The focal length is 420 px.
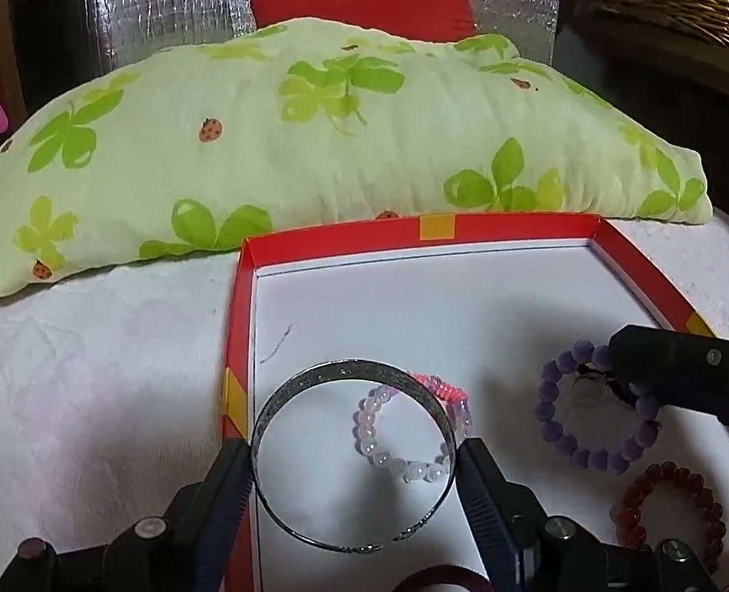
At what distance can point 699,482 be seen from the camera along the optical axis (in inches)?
5.43

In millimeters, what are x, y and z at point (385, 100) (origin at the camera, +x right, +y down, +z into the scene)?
(17, -149, 296)

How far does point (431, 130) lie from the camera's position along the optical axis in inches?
11.72

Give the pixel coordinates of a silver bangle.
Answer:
[282, 410]

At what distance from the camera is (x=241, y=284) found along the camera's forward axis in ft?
0.75

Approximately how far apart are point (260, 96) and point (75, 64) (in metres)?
0.74

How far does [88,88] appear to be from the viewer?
0.31 meters

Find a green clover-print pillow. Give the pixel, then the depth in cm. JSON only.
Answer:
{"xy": [282, 157], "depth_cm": 28.1}

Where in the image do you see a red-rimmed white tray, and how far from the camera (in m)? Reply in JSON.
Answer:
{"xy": [241, 307], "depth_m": 0.220}

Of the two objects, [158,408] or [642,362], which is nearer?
[642,362]

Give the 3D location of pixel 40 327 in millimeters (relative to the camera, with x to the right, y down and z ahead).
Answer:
(-235, 16, 240)

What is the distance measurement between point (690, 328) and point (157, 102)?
0.42 m

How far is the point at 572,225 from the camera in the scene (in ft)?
0.97

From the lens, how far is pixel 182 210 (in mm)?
273

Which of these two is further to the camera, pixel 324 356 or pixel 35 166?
pixel 35 166

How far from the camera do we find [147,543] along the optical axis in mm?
63

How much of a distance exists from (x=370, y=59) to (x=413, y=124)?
98 mm

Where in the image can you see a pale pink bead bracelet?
(406, 469)

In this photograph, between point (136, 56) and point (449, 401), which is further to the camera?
point (136, 56)

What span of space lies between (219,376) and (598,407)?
0.20 metres

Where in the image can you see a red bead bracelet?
(673,513)

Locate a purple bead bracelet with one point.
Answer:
(591, 458)

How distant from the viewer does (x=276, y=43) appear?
0.39 metres
